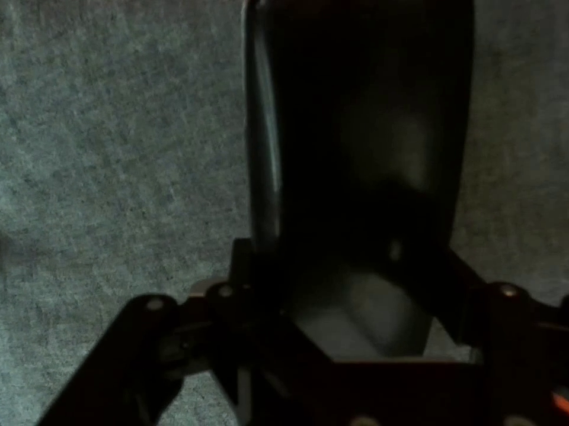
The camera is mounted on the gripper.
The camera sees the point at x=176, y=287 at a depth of 8 in.
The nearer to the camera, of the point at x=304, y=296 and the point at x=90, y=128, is the point at x=304, y=296.
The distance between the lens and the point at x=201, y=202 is 7 in.
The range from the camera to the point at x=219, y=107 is 7 in.
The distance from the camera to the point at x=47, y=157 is 7 in.
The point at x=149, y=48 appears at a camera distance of 7 in.
